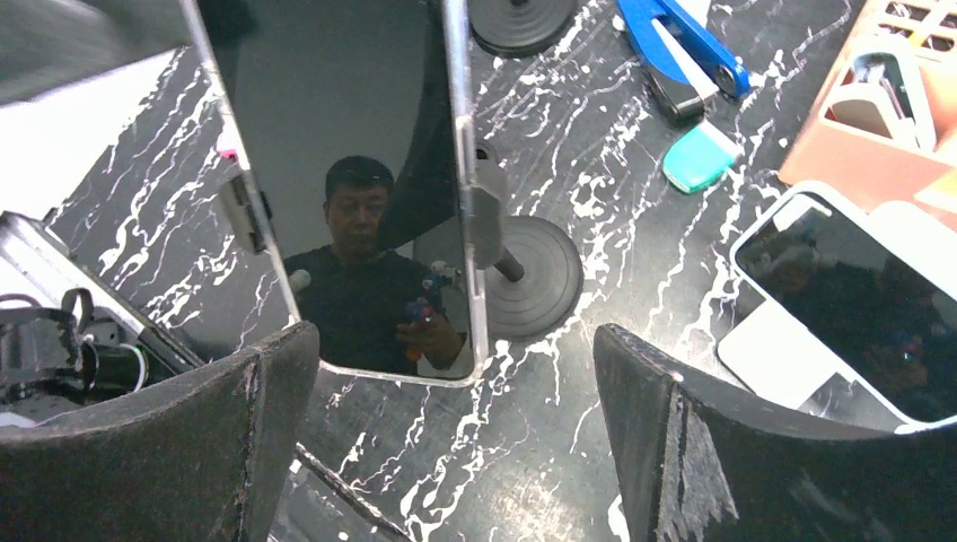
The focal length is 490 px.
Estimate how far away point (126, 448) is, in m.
0.067
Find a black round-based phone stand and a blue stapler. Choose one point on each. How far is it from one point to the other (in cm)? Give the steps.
Black round-based phone stand: pixel (536, 279), depth ~ 42.0 cm
Blue stapler: pixel (659, 23), depth ~ 44.2 cm
Offset across the image ~ 26.0 cm
Depth offset = 44.2 - 42.0 = 2.2 cm
Straight-line distance = sqrt(offset across the image**2 + depth offset**2) = sqrt(26.0**2 + 2.2**2) = 26.1 cm
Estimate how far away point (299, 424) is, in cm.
13.5
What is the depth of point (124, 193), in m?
0.584
